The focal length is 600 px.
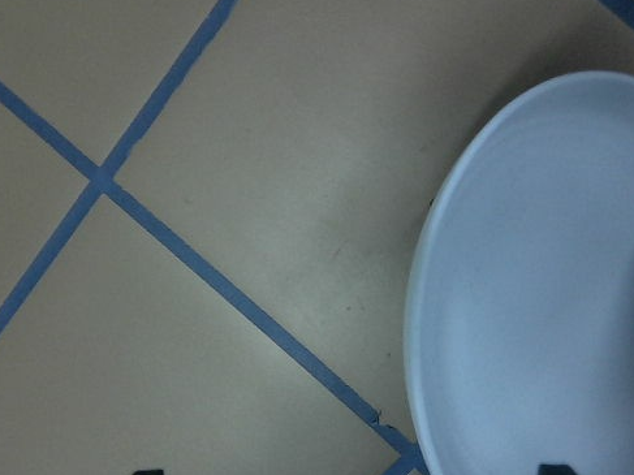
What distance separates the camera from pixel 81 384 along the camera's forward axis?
1.175 ft

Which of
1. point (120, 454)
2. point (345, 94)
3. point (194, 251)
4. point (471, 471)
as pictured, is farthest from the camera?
point (120, 454)

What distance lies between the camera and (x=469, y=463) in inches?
10.33

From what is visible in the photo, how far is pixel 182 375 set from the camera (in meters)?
0.35

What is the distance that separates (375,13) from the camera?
307 millimetres

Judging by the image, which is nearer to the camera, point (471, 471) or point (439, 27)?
point (471, 471)

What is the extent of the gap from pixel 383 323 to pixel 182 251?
0.12m

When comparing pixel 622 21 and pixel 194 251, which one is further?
pixel 194 251

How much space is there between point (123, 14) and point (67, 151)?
3.19 inches

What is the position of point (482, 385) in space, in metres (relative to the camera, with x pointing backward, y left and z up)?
(-0.284, -0.078, -0.070)

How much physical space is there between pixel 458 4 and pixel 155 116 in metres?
0.17

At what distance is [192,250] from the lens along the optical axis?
33.7 centimetres

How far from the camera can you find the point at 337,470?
34.0 cm

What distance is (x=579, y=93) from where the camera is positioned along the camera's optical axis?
24.2 cm

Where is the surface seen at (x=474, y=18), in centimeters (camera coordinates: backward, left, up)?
(-30.0, -7.6, 10.6)

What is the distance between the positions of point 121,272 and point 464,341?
0.19 meters

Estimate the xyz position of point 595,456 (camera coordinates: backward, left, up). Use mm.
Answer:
(-287, -133, -104)

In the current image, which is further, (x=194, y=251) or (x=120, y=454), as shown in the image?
(x=120, y=454)

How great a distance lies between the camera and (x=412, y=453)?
332 mm

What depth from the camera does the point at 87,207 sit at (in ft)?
1.13

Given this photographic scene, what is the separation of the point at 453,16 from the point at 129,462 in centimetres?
31.0

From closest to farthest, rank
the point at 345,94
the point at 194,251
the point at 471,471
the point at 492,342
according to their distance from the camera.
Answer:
the point at 471,471
the point at 492,342
the point at 345,94
the point at 194,251

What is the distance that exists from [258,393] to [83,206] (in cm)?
14.7
